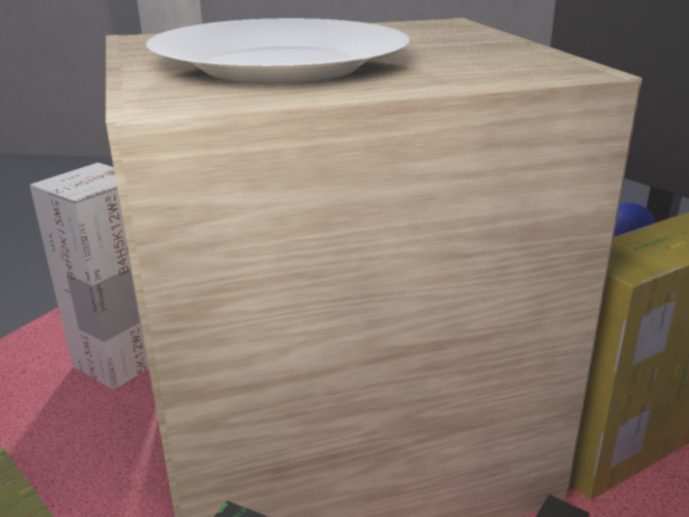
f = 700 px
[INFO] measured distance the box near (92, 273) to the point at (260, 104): 35.2 cm
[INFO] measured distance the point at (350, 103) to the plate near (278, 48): 13.5 cm
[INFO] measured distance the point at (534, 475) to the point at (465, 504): 5.8 cm
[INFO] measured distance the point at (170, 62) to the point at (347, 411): 25.2 cm
